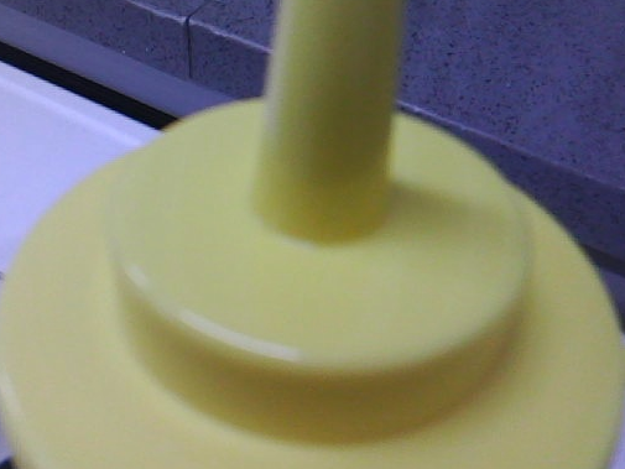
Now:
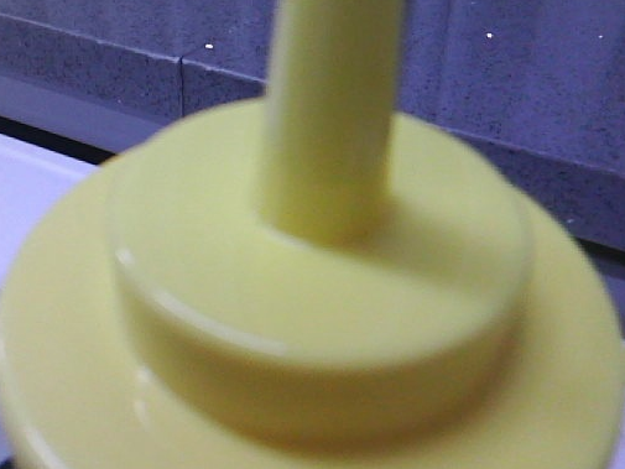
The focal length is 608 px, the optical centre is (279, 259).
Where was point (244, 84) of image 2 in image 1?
[254, 54]
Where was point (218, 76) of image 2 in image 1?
[226, 41]
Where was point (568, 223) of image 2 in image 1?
[572, 228]
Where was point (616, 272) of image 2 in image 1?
[614, 271]
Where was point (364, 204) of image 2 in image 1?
moved
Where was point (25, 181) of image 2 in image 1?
[30, 126]
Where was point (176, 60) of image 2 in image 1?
[182, 20]
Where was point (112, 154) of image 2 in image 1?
[118, 96]
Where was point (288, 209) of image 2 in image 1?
moved
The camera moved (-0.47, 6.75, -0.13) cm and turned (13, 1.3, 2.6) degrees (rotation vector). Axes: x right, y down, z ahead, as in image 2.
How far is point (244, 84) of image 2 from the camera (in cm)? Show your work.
Same point in image 1: (254, 54)
Lens distortion: small
With the camera's turn undone = (254, 54) rotated by (-13, -1.3, -2.6) degrees = (236, 200)
Parallax in y = 200 - 84 = 116 px
Pixels from centre = 200 - 259 = -59 px
Depth = (focal length × move down - pixels from centre × move ahead) / parallax = (608 × 6.75 - (-59) × (-0.13)) / 116 = (4104 - 7.67) / 116 = 4096.33 / 116 = 35.3 cm
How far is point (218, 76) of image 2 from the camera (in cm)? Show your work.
Same point in image 1: (226, 41)
Lens distortion: small
With the camera's turn undone = (226, 41) rotated by (-13, -1.3, -2.6) degrees = (209, 190)
Parallax in y = 190 - 76 = 114 px
Pixels from centre = 190 - 259 = -69 px
Depth = (focal length × move down - pixels from centre × move ahead) / parallax = (608 × 6.75 - (-69) × (-0.13)) / 114 = (4104 - 8.97) / 114 = 4095.03 / 114 = 35.9 cm
